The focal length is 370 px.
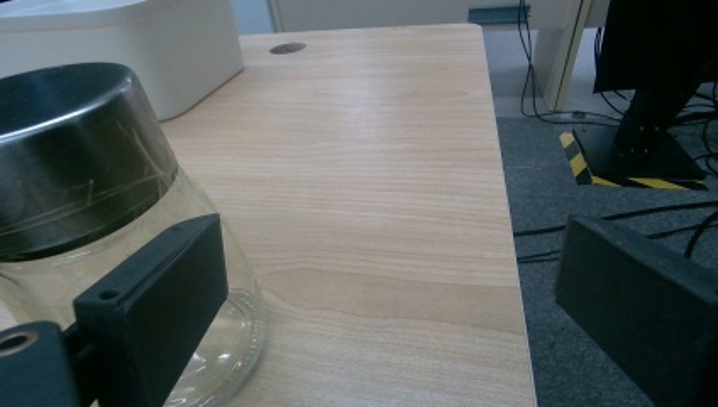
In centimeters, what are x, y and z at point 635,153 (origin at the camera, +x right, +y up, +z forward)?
(89.8, 16.0, 118.2)

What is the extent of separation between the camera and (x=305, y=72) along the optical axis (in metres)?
0.405

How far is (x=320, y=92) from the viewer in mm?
353

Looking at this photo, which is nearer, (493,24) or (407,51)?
(407,51)

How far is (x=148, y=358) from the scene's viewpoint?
62 millimetres

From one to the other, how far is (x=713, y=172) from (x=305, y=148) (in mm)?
1388

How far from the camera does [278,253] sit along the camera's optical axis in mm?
189

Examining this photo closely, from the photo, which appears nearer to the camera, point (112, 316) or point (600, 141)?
point (112, 316)

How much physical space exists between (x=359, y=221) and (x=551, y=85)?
153.6 centimetres

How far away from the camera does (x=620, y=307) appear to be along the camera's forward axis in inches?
2.91

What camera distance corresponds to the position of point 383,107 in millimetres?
311

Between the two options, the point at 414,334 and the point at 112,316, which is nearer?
the point at 112,316

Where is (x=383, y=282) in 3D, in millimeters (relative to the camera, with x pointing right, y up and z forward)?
(12, -36, 168)

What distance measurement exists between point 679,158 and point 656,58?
1.050 ft

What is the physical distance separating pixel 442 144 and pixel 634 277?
194mm

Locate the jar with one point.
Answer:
(210, 338)

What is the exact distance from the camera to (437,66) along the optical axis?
376 millimetres

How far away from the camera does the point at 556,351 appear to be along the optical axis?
72.2 centimetres
